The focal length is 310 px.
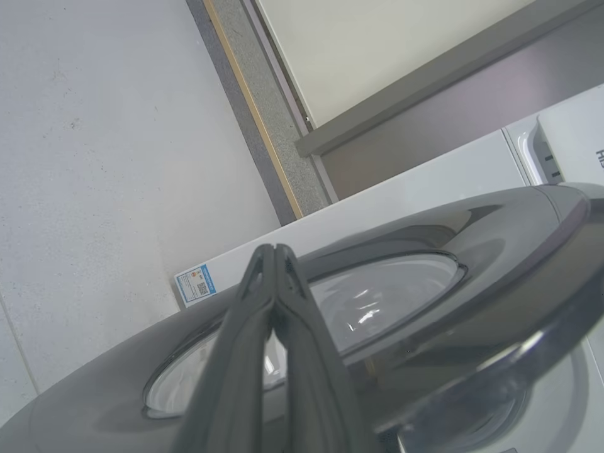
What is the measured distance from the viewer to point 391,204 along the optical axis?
1.460 ft

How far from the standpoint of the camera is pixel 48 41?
0.672 metres

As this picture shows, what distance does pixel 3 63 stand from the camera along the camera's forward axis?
1.880ft

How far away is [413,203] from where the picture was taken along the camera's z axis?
433mm

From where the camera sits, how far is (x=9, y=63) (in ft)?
1.917

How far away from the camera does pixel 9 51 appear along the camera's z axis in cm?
58.7
